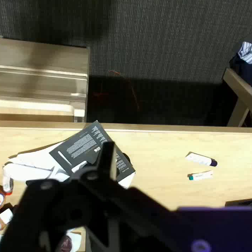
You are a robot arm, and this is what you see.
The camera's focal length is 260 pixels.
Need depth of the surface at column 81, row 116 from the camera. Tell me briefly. Maybe 61.8 cm.
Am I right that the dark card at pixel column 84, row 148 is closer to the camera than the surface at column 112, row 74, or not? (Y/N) Y
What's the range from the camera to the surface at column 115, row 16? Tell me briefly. About 115.6 cm.
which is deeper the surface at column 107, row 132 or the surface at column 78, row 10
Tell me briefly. The surface at column 78, row 10, by depth.
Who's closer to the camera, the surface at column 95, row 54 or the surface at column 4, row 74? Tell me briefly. The surface at column 4, row 74.
